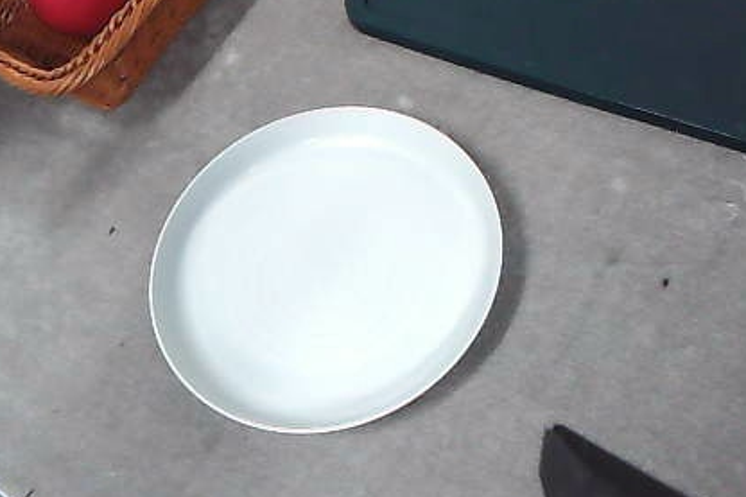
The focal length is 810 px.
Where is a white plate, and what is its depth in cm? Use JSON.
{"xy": [327, 270], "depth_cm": 42.5}
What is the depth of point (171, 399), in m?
0.424
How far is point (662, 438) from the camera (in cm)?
34.0
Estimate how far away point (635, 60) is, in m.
0.420
